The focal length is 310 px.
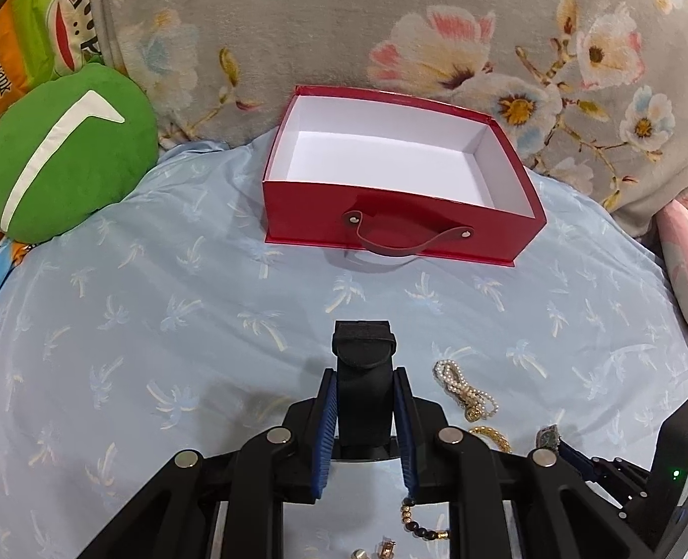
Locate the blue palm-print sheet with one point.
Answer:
(161,321)

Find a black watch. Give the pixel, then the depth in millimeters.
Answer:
(363,371), 106 millimeters

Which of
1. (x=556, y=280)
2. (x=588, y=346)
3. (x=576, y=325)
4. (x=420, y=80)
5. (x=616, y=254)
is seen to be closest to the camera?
(x=588, y=346)

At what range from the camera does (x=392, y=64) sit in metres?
0.39

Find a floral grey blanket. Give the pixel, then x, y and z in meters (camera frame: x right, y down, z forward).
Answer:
[464, 44], at (0.170, -0.353, 0.337)

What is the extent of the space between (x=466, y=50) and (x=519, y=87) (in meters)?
0.11

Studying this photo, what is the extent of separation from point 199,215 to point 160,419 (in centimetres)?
25.9

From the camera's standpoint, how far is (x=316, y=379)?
0.801ft

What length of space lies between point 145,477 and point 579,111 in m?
0.77

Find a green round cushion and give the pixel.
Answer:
(66, 154)

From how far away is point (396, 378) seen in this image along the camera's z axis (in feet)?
0.35

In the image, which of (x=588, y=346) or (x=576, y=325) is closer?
(x=588, y=346)

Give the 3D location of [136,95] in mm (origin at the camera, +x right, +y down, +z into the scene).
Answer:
(-373, -329, 386)

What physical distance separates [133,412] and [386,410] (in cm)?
22.4

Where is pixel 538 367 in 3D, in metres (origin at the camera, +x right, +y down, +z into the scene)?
(0.205, 0.092, 0.272)

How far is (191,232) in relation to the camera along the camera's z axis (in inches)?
13.72

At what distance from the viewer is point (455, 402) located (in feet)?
0.79

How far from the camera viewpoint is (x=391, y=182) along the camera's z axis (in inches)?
16.98

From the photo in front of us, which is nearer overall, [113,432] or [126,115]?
[113,432]

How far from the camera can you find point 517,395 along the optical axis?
0.25 metres

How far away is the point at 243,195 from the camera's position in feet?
1.28

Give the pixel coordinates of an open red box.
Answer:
(399, 220)
